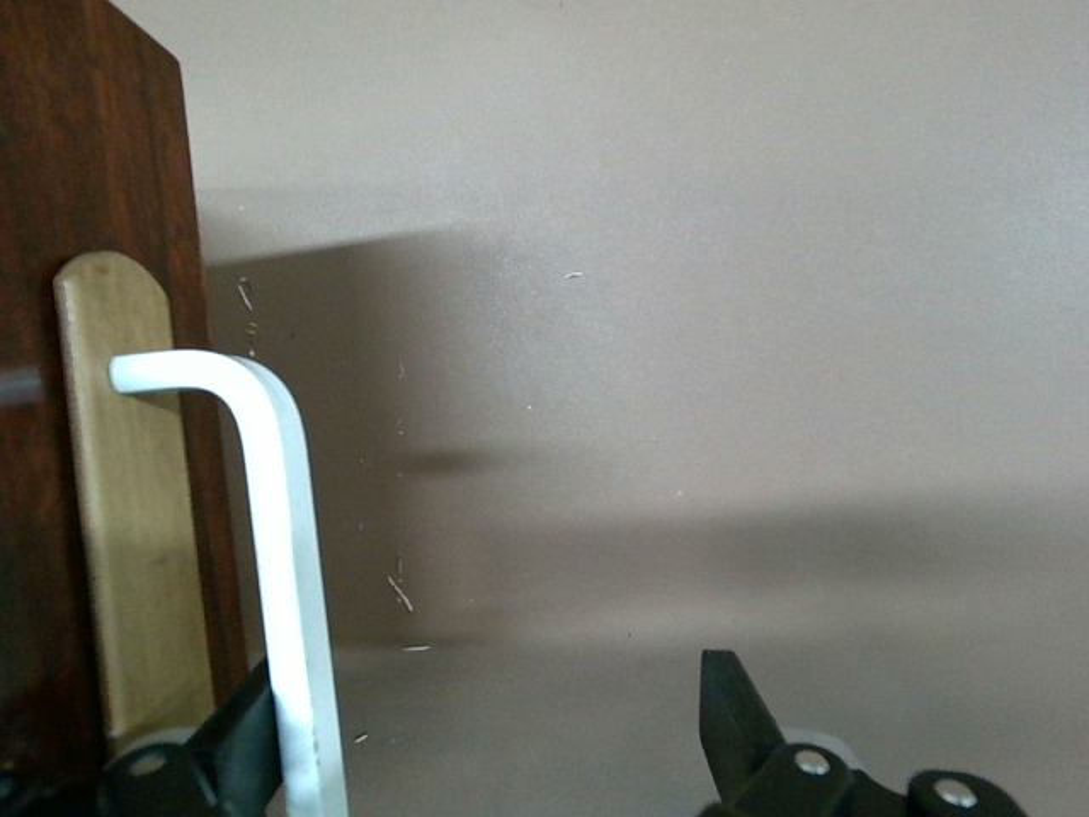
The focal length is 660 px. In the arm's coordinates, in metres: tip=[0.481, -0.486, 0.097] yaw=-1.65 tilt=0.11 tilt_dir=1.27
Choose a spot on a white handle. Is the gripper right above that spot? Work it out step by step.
White handle: at (262, 407)
Spot straight below the gripper: (551, 552)
Error right in the picture: about -0.041 m
Error up in the picture: about 0.067 m
Picture right, in the arm's axes = (cos(yaw), sin(yaw)) = (cos(-1.65), sin(-1.65)) = (-0.079, -0.997)
Picture up, in the arm's axes = (-sin(yaw), cos(yaw)) = (0.997, -0.079)
Move = error right * picture right + error up * picture up = -0.041 * (-0.079, -0.997) + 0.067 * (0.997, -0.079) = (0.070, 0.036) m
Goal = tip + move = (0.481, -0.486) + (0.070, 0.036) = (0.551, -0.450) m
Length of the move = sqrt(0.070^2 + 0.036^2) = 0.079 m
Lined up (within 0.02 m)? 0.079 >= 0.02, so no
